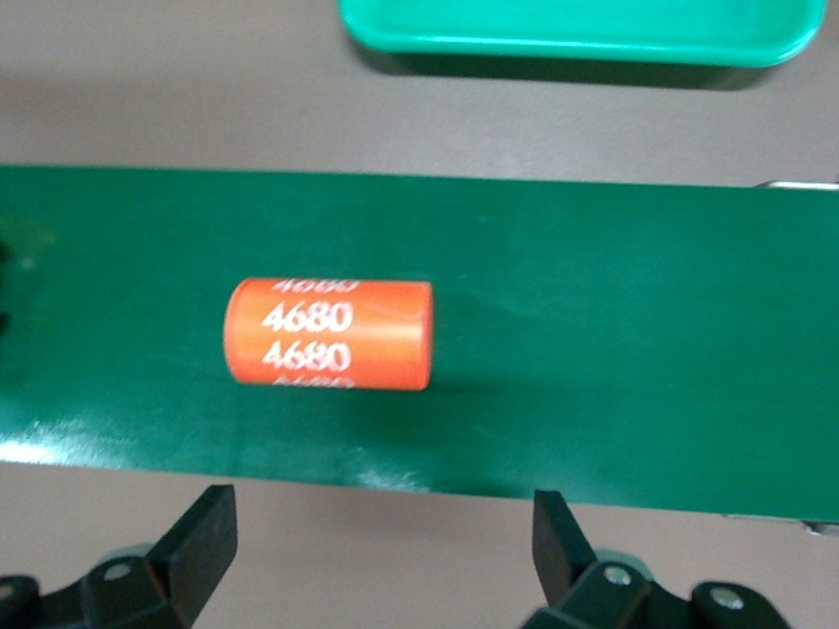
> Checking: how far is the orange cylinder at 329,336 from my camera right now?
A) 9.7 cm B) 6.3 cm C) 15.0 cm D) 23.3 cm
A) 9.7 cm
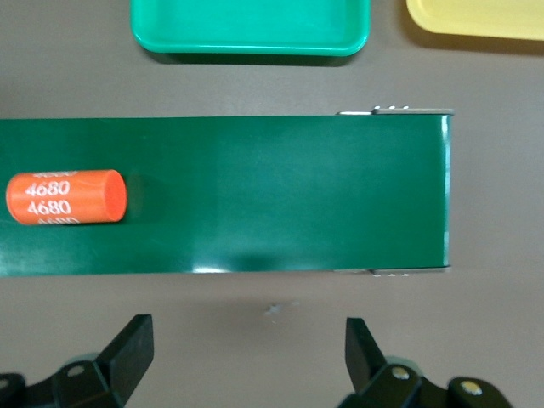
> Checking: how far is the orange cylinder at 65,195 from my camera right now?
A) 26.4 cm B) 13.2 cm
A) 26.4 cm
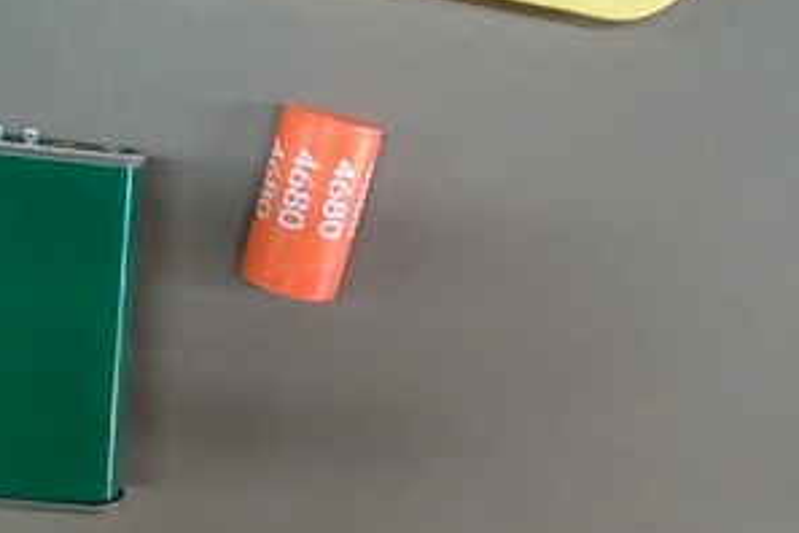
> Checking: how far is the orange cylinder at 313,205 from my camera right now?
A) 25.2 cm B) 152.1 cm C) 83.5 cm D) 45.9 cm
D) 45.9 cm
